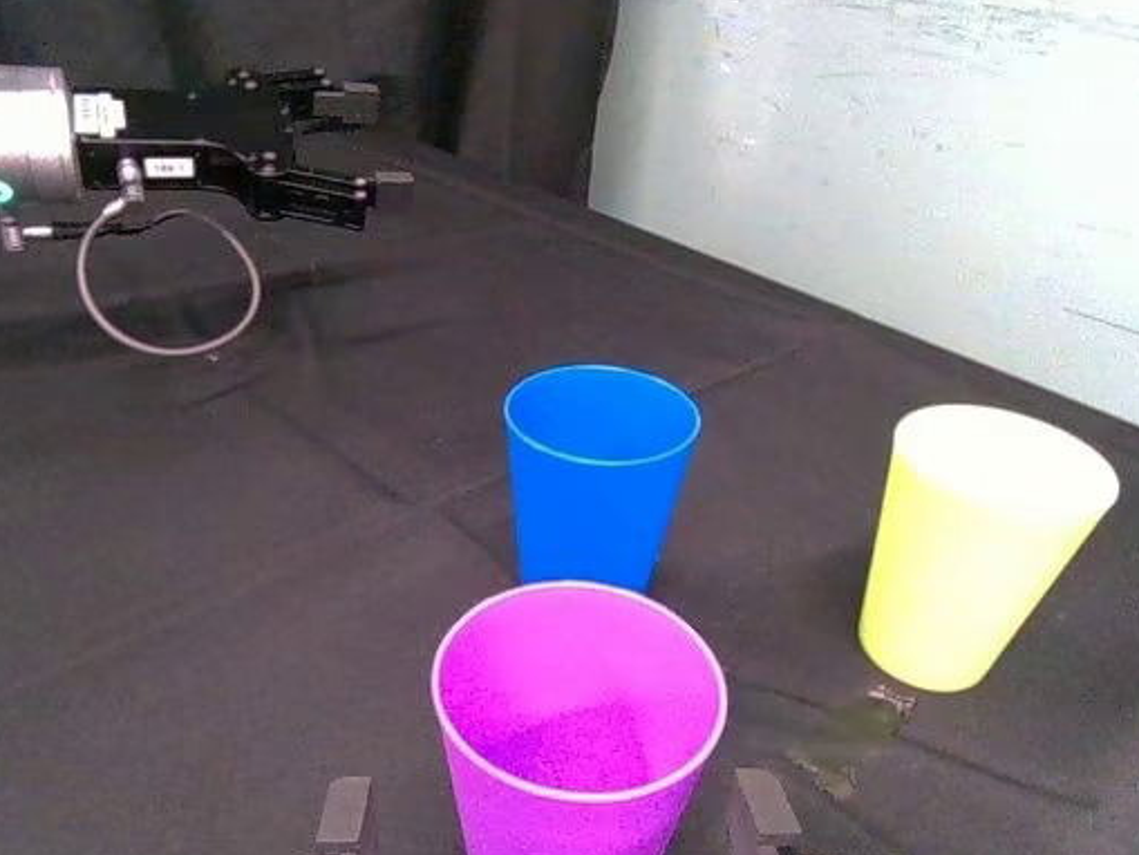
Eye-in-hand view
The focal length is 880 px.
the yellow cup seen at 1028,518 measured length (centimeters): 9.3
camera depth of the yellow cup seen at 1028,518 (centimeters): 24.6
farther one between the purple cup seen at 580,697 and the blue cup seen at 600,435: blue cup
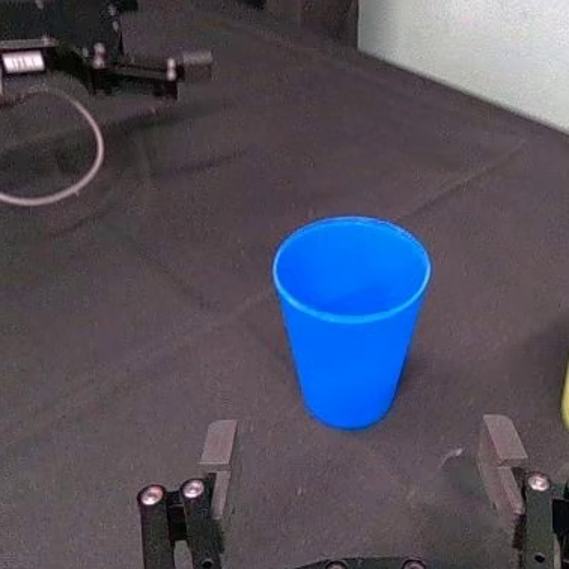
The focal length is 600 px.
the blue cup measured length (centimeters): 9.2
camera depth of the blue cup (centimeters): 28.1
